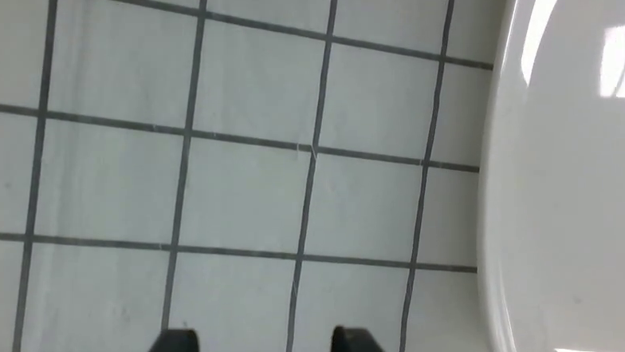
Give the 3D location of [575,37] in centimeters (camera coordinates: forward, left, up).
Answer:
(29.4, -10.1, 5.4)

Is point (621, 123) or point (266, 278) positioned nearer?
point (266, 278)

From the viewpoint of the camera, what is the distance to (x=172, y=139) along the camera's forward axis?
0.240 m

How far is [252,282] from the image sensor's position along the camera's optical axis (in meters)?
0.258

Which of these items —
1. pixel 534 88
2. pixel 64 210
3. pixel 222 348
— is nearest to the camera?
pixel 64 210

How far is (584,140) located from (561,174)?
0.017 metres

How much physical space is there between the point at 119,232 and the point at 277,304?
0.212 ft

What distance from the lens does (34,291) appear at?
226mm

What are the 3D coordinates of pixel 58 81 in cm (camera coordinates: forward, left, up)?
(22.3, 8.0, 3.0)

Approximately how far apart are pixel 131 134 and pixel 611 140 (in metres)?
0.195

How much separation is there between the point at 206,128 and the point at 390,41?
0.077 meters

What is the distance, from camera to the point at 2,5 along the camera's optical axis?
21.4cm

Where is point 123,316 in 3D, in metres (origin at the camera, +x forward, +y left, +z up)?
(0.239, 0.064, -0.048)

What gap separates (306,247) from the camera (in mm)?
265

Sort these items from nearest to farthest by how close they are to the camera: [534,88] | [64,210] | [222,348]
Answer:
1. [64,210]
2. [222,348]
3. [534,88]

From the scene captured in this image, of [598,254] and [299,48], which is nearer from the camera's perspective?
[299,48]

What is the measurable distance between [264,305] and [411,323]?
0.208ft

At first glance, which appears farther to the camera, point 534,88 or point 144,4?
point 534,88

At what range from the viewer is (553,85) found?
293 millimetres

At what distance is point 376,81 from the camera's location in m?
0.270

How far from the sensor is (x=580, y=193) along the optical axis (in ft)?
0.997

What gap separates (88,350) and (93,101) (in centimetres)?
8.3

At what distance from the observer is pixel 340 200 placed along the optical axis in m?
0.269
